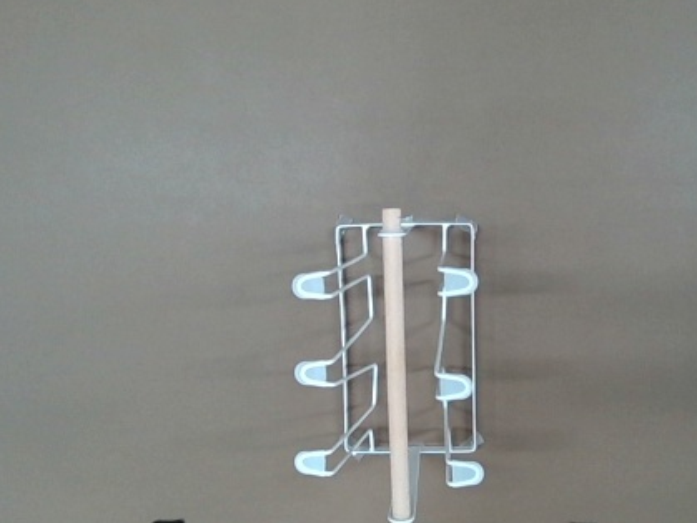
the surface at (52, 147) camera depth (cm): 68
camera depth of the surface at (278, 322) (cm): 66
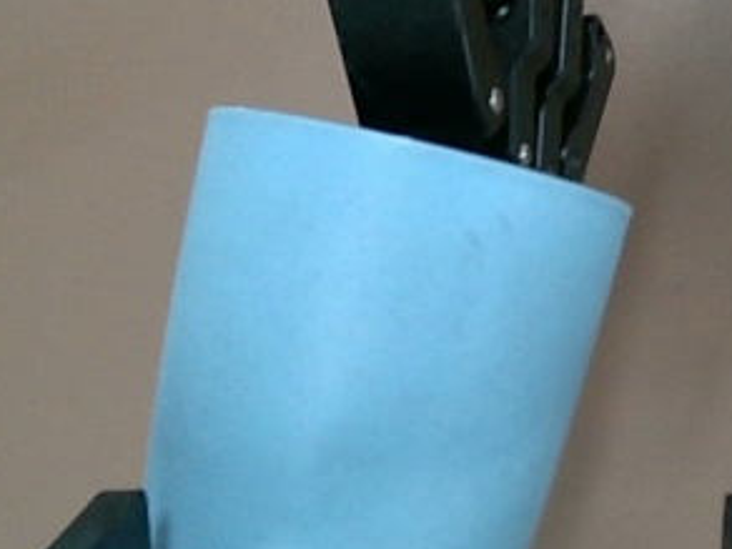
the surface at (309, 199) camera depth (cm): 16
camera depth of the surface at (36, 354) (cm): 56
